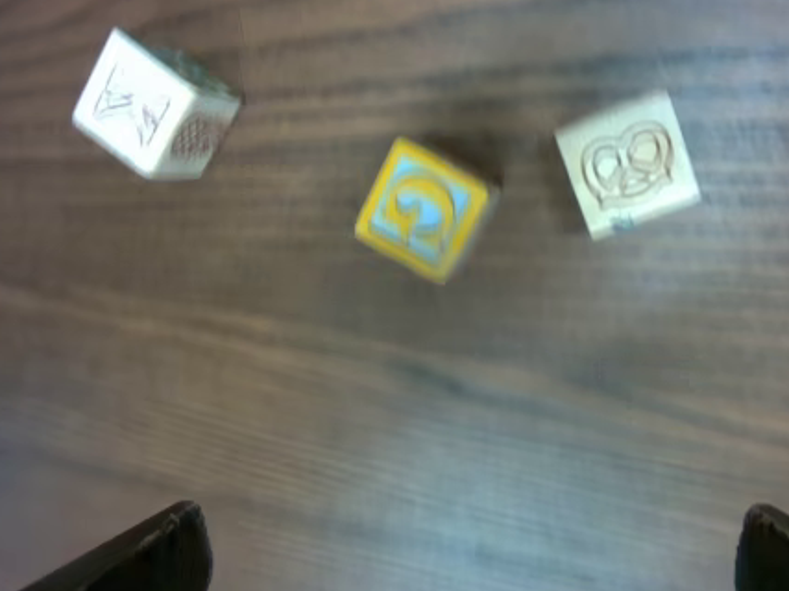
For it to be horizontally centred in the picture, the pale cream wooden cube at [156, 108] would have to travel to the right.
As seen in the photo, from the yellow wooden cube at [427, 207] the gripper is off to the right.
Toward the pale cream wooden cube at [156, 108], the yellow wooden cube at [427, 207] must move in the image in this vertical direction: up.
